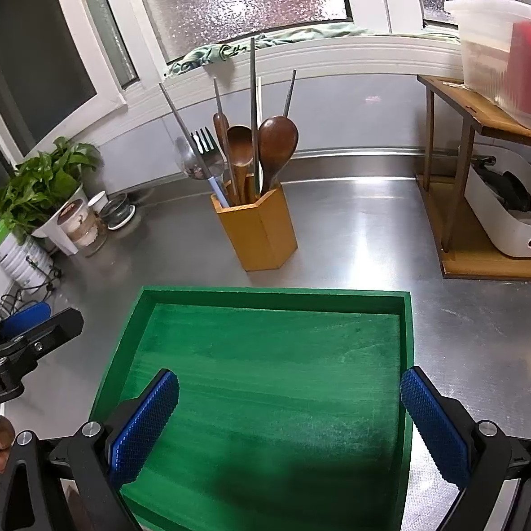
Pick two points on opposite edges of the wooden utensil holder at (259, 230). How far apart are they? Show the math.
True size ≈ 7.9 cm
Edges: (228, 236), (290, 219)
Apparent size = sqrt((290 - 228)^2 + (236 - 219)^2) = 64 px
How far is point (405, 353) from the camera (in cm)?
21.8
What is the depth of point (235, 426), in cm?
23.8
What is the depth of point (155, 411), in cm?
8.3
